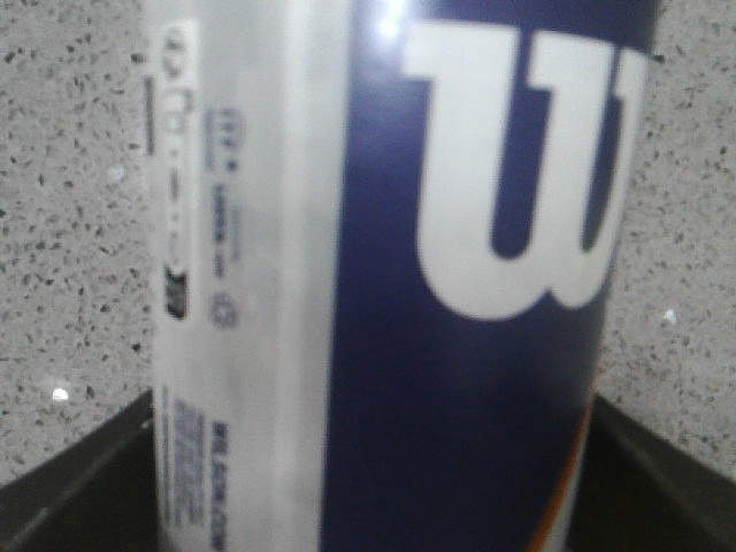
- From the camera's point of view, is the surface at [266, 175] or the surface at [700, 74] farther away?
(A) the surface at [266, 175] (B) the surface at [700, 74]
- B
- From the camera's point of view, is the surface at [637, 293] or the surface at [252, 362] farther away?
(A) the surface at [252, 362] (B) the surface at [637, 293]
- B
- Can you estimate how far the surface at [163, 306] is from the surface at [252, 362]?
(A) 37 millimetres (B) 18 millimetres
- B
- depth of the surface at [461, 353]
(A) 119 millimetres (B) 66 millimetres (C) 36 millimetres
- B
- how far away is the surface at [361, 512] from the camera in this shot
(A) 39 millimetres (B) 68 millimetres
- B
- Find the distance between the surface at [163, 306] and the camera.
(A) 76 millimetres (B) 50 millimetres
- A
